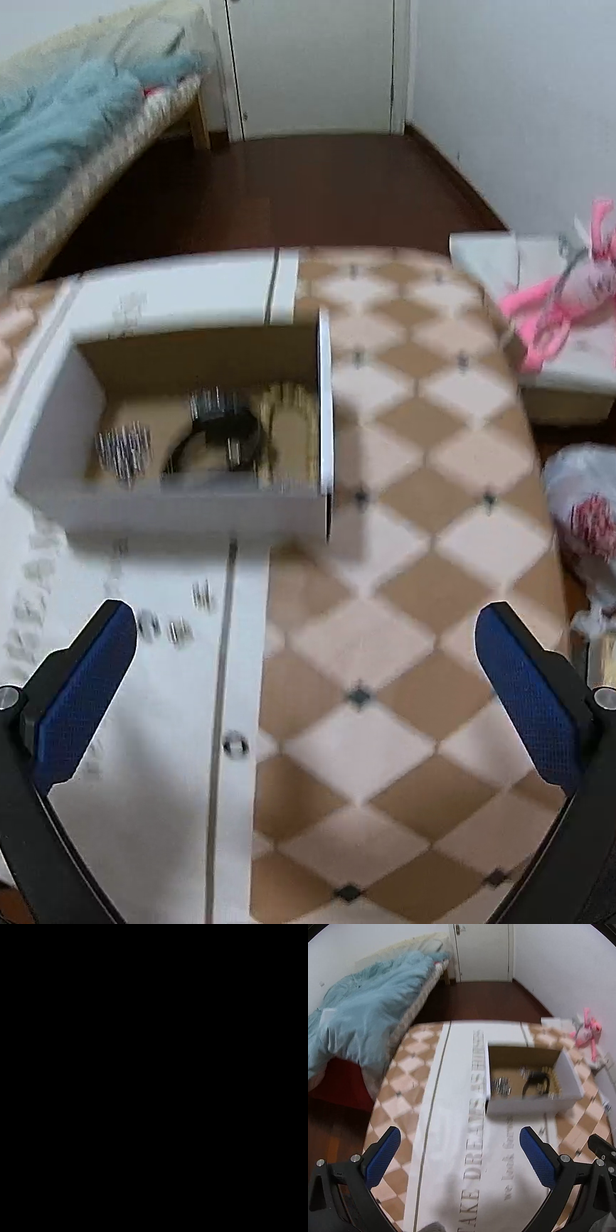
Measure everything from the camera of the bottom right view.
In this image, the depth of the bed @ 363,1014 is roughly 0.323 m.
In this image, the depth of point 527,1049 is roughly 0.273 m.
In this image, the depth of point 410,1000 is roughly 0.552 m.
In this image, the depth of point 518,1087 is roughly 0.291 m.
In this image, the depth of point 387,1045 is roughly 0.430 m.
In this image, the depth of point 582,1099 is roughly 0.255 m.
